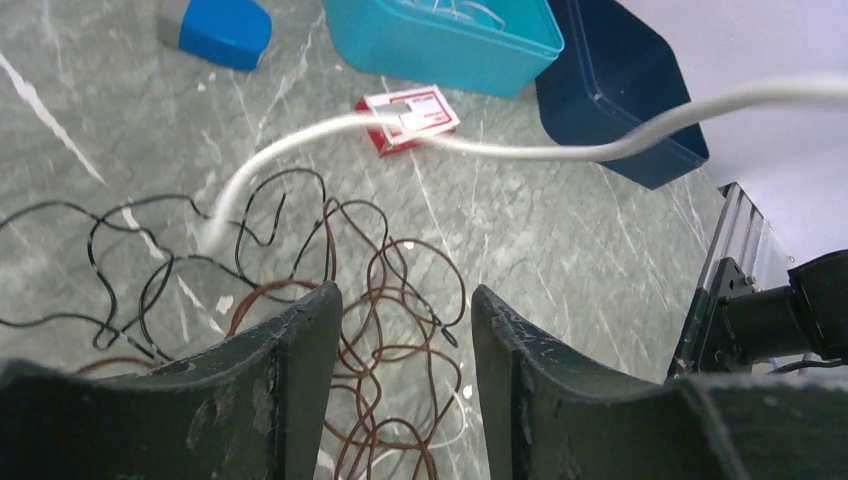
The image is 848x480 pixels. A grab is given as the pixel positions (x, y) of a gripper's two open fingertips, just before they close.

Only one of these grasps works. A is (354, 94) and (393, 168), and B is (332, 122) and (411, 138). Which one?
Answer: A

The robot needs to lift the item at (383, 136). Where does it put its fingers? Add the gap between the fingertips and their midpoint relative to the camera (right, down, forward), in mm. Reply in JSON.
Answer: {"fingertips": [[345, 92], [422, 166]], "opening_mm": 69, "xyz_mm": [-26, -75, 289]}

